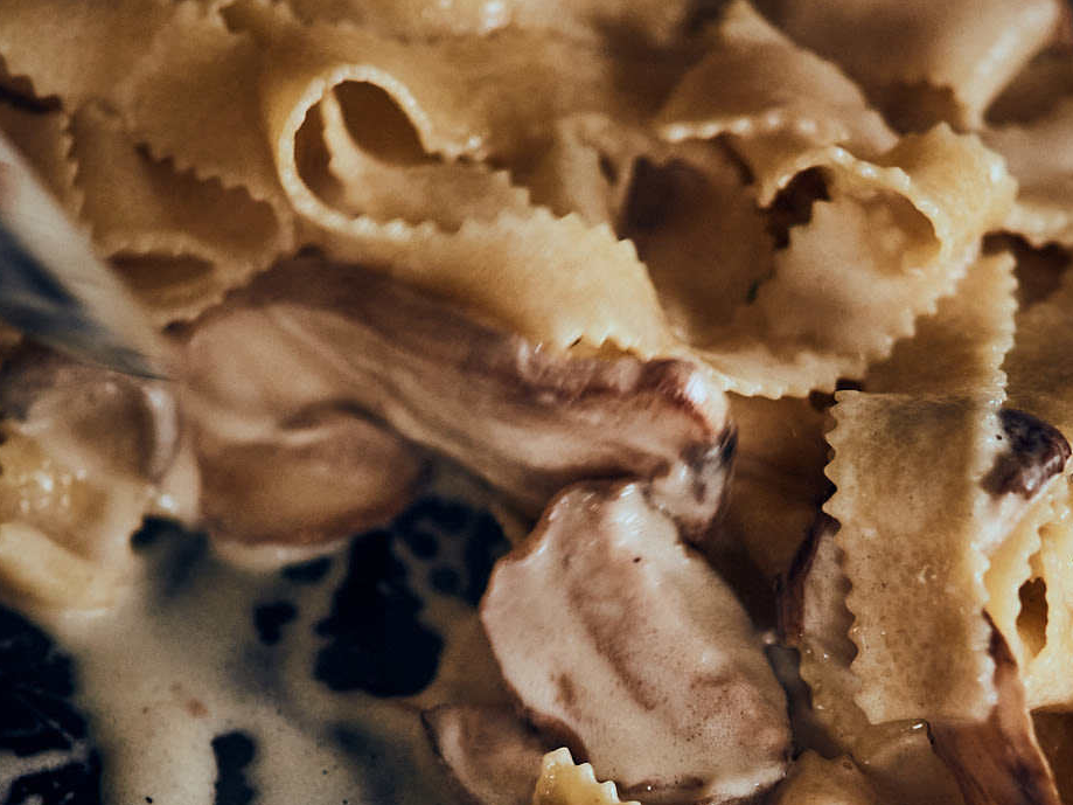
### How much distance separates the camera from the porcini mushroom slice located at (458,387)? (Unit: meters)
0.264 meters

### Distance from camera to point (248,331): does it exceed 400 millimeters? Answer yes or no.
no

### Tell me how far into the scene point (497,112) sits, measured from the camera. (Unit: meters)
0.286 meters

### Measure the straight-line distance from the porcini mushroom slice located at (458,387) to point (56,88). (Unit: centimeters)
7.1 centimeters

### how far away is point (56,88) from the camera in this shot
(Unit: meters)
0.279 meters

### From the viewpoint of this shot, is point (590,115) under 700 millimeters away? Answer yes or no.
yes

